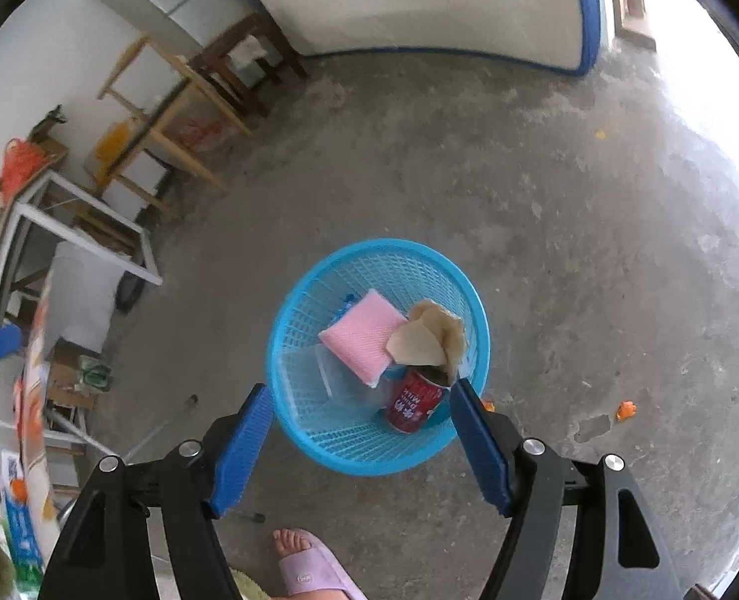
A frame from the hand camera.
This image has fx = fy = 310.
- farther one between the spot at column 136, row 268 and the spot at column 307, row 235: the spot at column 136, row 268
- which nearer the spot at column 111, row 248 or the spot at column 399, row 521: the spot at column 399, row 521
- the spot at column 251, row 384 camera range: 625 mm
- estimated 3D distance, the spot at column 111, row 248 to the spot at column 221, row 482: 1748 mm
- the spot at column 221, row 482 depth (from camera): 63 mm
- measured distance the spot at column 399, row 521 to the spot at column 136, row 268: 1188 mm
